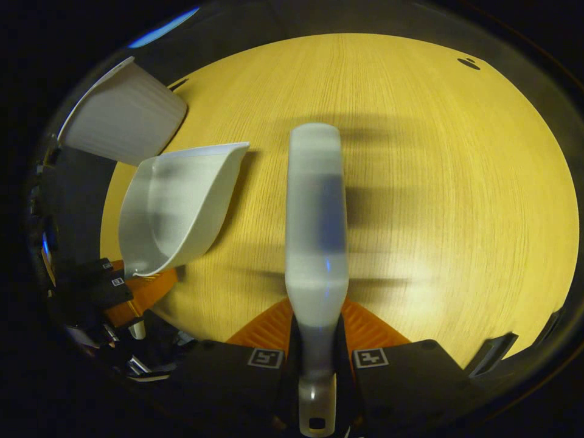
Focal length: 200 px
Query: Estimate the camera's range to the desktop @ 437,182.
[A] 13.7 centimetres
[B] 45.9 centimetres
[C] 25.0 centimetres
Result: A
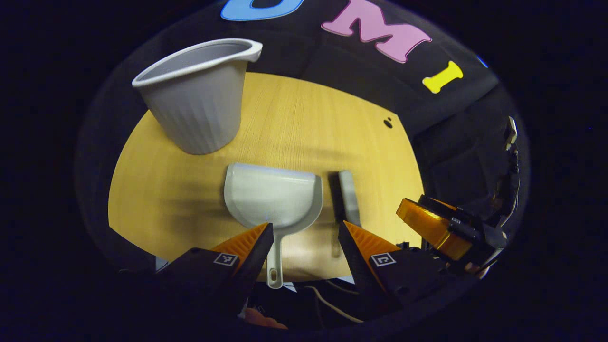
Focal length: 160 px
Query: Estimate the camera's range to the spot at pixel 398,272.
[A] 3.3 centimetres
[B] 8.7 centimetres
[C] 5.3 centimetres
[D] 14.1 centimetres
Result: C
